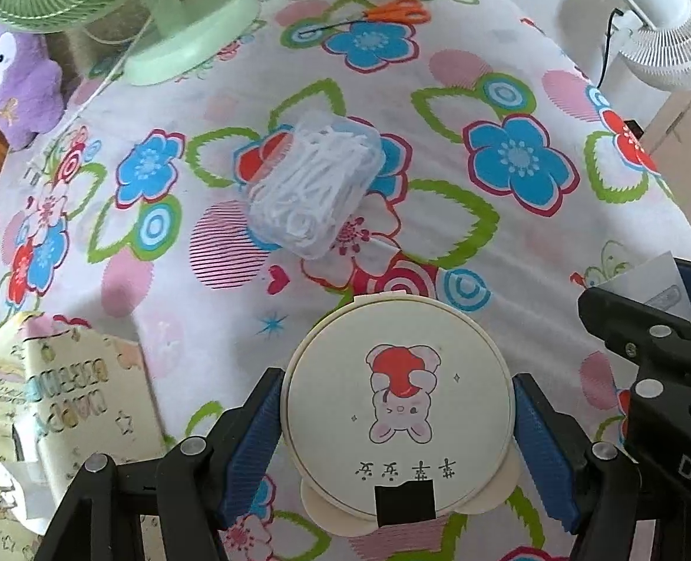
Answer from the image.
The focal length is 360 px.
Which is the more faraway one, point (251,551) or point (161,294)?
Point (161,294)
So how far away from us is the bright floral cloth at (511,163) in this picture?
About 0.214m
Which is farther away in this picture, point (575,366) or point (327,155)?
Point (327,155)
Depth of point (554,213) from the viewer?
About 0.199m
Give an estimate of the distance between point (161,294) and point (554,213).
About 0.261m
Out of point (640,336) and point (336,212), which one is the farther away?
Point (336,212)
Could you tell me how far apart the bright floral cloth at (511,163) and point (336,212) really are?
About 0.121m
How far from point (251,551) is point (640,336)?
About 0.219m
